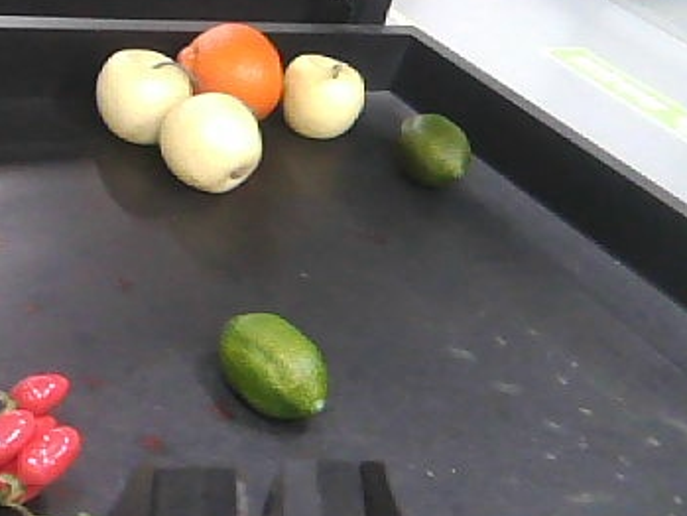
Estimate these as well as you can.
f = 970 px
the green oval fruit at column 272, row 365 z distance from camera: 58.2 cm
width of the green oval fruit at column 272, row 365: 6.5 cm
